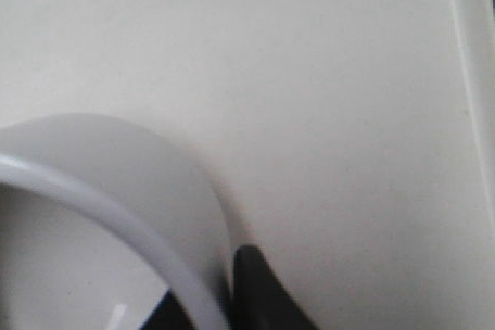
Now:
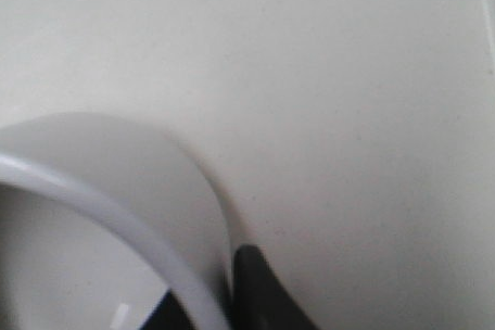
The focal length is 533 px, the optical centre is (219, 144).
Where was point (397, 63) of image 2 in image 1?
[382, 102]
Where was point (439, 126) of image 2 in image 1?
[419, 160]
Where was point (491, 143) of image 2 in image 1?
[466, 177]
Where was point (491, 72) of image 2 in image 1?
[466, 112]
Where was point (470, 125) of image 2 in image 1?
[447, 160]
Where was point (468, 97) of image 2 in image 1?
[445, 134]
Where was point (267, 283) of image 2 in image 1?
on the gripper
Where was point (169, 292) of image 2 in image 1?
on the gripper
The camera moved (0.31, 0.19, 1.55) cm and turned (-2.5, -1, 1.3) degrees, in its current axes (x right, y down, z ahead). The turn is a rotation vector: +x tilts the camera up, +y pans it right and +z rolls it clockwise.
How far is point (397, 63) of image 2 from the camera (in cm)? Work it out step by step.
Same point in image 1: (382, 102)
Lens distortion: small
Without the rotation = (382, 102) rotated by (2.5, 1, -1.3) degrees = (392, 74)
Shift in y = 74 − 63 = 11 px
Pixels from centre = 74 − 144 = -70 px
Depth = (focal length × move down − pixels from centre × move ahead) / shift = (533 × 0.19 − (-70) × 1.55) / 11 = (101.27 − (-108.5)) / 11 = 209.77 / 11 = 19.1 cm
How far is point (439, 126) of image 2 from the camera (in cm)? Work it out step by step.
Same point in image 1: (419, 160)
Lens distortion: small
Without the rotation = (419, 160) rotated by (2.5, 1, -1.3) degrees = (430, 132)
Shift in x = 430 − 439 = -9 px, too small to triangulate
Estimated depth ≈ 18.7 cm
